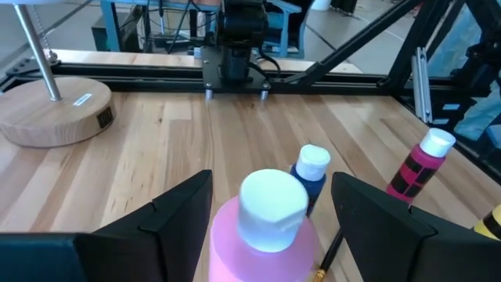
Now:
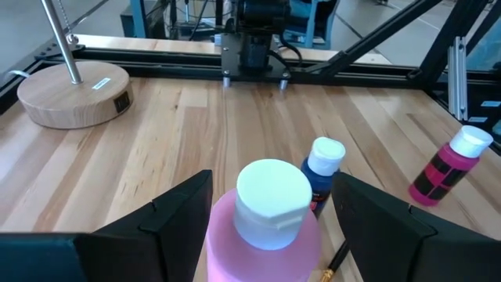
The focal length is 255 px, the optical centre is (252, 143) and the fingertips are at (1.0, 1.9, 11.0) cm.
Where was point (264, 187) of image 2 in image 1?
[266, 194]
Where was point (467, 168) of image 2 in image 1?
[436, 167]
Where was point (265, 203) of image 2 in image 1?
[268, 208]
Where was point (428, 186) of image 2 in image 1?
[404, 185]
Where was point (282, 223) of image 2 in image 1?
[286, 226]
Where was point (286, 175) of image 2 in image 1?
[282, 182]
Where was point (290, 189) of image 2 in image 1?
[288, 195]
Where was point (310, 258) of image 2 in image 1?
[307, 259]
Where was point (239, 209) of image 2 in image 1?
[243, 215]
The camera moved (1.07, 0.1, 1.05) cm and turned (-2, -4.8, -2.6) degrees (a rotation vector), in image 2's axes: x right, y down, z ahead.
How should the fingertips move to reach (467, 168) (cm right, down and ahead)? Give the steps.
Same point in image 1: (436, 167)
Lens distortion: small
Corrected for the turn = (436, 167) rotated by (2, 4.8, 2.6) degrees = (469, 169)
Parallax in x = 469 − 467 = 2 px, too small to triangulate
Estimated depth ≈ 25.4 cm
Right of the camera ≈ 21.8 cm
Down from the camera ≈ 2.6 cm
Offset = (right, down, depth) − fingertips = (21.8, 2.6, 25.4) − (1.0, 1.9, 11.0) = (20.8, 0.7, 14.4) cm
Between the fingers? no
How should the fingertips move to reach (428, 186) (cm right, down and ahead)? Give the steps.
Same point in image 1: (404, 185)
Lens distortion: small
Corrected for the turn = (404, 185) rotated by (2, 4.8, 2.6) degrees = (432, 186)
Parallax in x = 432 − 428 = 4 px, too small to triangulate
Estimated depth ≈ 28.3 cm
Right of the camera ≈ 19.9 cm
Down from the camera ≈ 4.9 cm
Offset = (right, down, depth) − fingertips = (19.9, 4.9, 28.3) − (1.0, 1.9, 11.0) = (18.9, 3.0, 17.3) cm
Between the fingers? no
